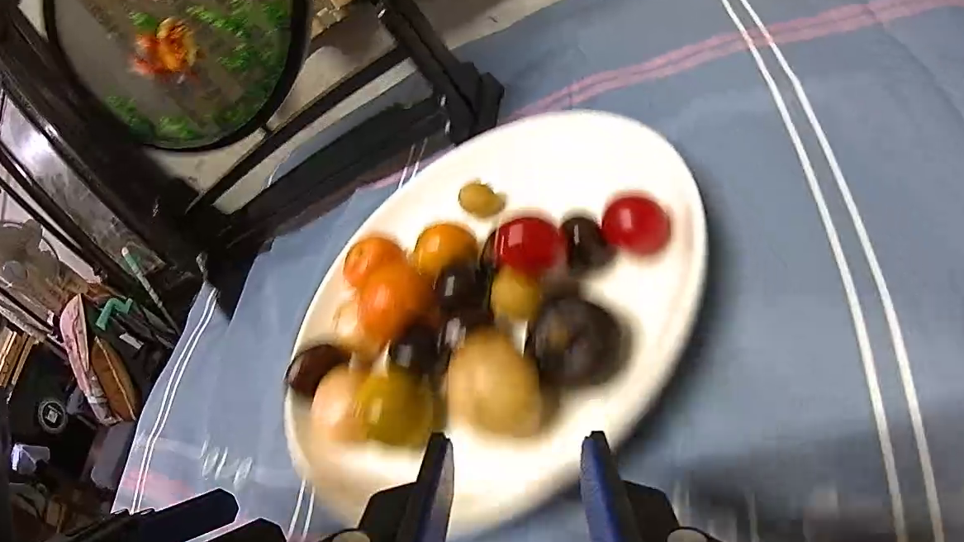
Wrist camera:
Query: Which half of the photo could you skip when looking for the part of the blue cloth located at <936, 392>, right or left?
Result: left
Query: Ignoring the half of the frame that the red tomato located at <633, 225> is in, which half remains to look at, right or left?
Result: left
